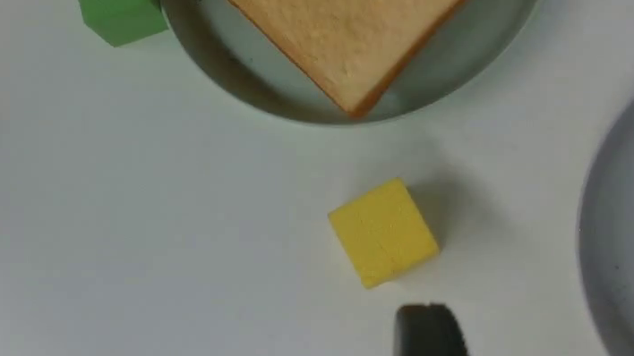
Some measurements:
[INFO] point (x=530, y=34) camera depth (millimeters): 376
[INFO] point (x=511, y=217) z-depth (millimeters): 364
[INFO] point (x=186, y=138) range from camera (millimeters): 394
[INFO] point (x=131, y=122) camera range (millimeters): 400
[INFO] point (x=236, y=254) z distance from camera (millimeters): 381
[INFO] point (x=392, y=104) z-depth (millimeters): 376
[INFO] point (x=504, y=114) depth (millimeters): 372
